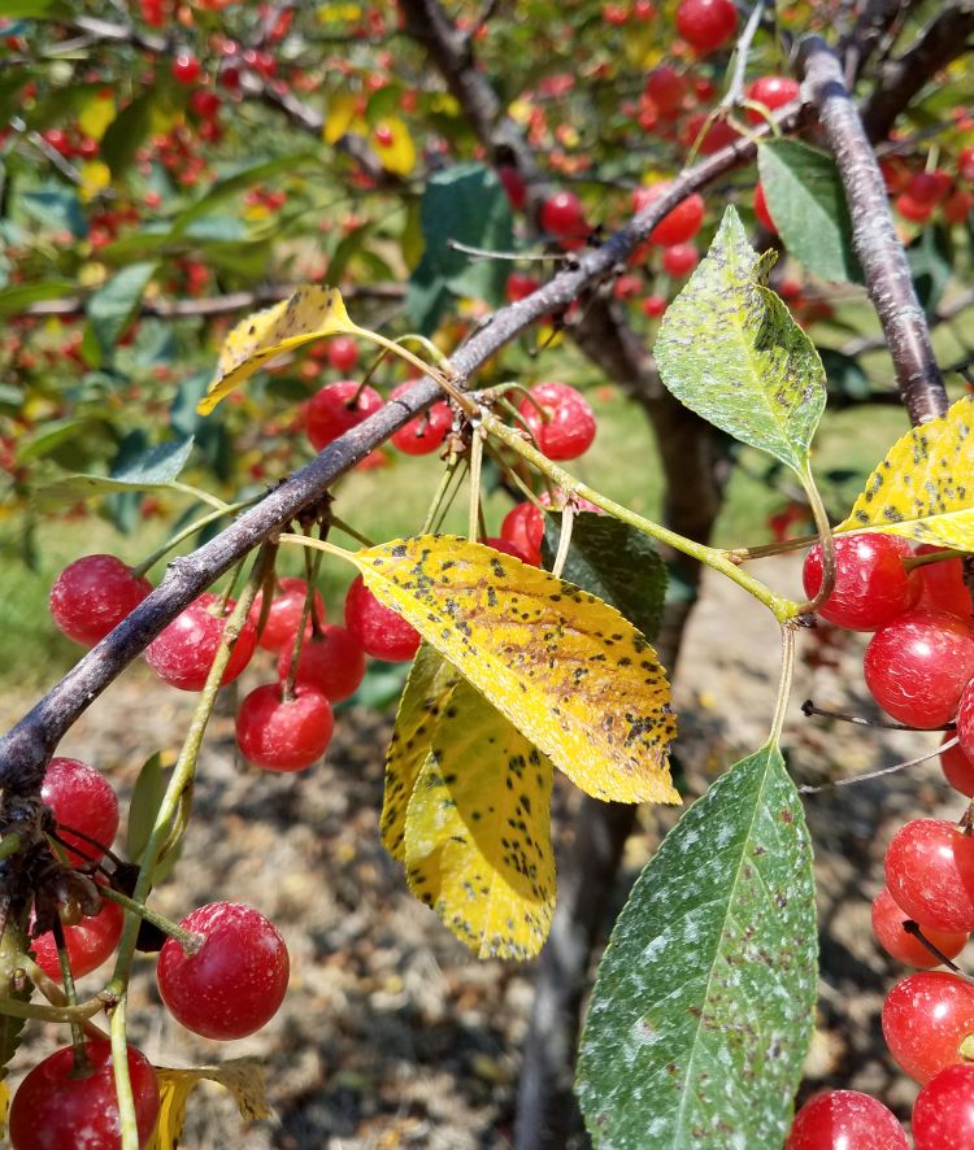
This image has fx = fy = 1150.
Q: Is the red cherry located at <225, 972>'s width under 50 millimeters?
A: Yes.
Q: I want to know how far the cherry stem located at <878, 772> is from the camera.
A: 193 millimeters.
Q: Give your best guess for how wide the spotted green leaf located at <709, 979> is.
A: 31 millimeters.
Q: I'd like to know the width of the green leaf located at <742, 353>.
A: 25 millimeters.
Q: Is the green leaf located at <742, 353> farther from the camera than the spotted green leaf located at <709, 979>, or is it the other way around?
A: The green leaf.
